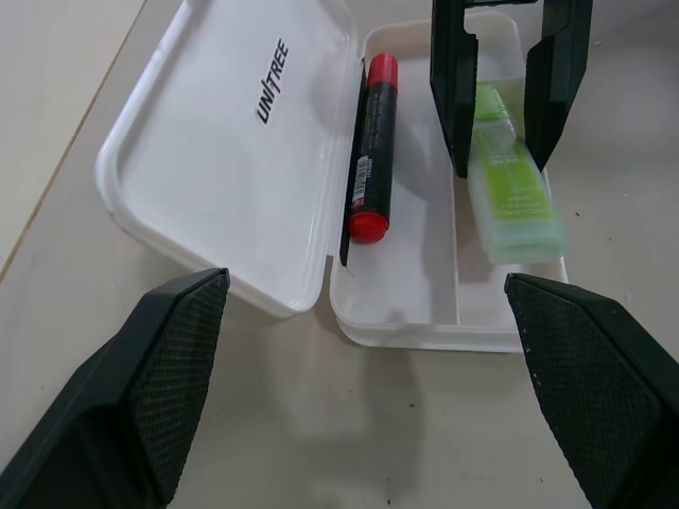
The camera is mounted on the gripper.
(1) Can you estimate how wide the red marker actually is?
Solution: About 0.016 m
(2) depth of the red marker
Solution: About 0.202 m
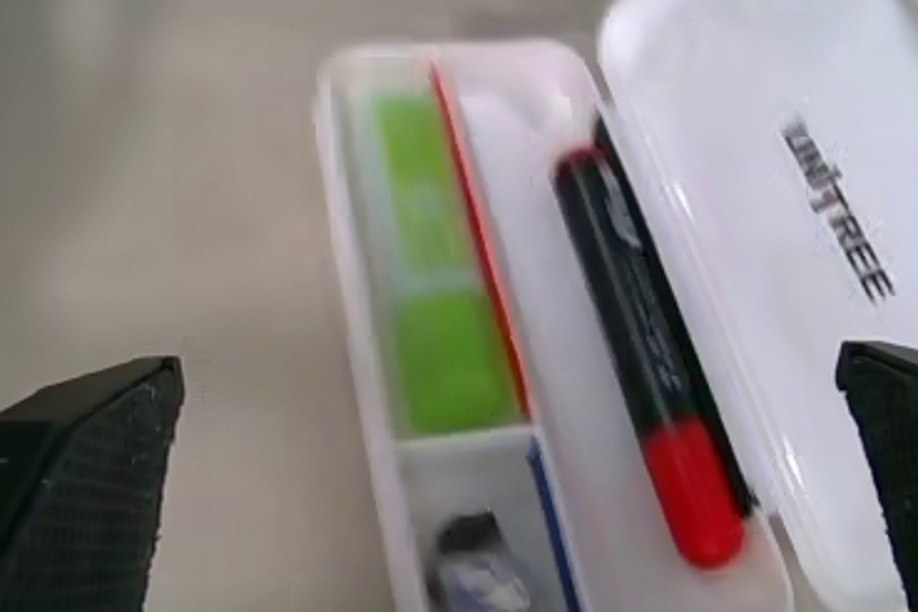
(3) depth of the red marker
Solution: About 0.259 m
